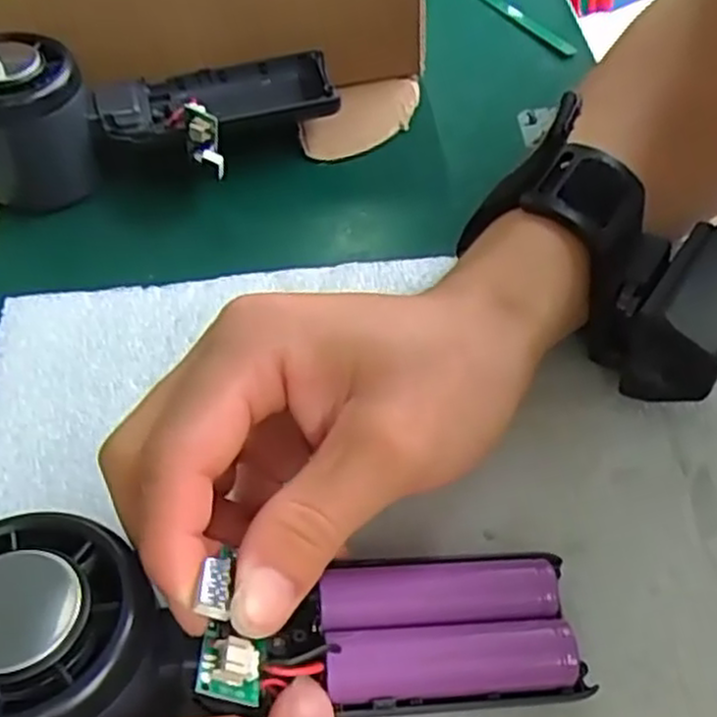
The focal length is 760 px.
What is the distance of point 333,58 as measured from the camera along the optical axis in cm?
38.8

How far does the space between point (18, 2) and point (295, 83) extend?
121 millimetres

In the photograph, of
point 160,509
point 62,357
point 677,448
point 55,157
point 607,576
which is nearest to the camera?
point 160,509

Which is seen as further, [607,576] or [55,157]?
[55,157]

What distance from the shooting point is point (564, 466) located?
24.5cm

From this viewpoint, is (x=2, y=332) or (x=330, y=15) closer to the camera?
(x=2, y=332)

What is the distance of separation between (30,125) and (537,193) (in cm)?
21.3

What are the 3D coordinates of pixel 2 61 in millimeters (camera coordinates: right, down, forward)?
(-158, -131, 360)

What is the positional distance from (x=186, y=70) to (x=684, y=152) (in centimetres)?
23.2

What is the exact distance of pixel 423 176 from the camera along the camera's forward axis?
0.370 meters

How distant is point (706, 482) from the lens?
238mm

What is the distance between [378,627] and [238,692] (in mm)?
46

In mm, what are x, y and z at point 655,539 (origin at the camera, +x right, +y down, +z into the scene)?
(92, 56, 228)

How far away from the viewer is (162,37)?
365mm

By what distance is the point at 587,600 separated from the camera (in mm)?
218

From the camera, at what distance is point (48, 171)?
1.130 feet

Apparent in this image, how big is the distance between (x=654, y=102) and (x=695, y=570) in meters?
0.169

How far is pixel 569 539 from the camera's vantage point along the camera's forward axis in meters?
0.230

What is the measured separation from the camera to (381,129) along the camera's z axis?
38.0 centimetres

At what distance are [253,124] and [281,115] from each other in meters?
0.013

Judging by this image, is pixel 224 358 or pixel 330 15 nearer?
pixel 224 358

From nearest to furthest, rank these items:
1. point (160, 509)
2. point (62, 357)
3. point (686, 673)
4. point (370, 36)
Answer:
point (160, 509), point (686, 673), point (62, 357), point (370, 36)

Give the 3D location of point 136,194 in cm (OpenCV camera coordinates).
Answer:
(-10.2, -7.4, 36.3)
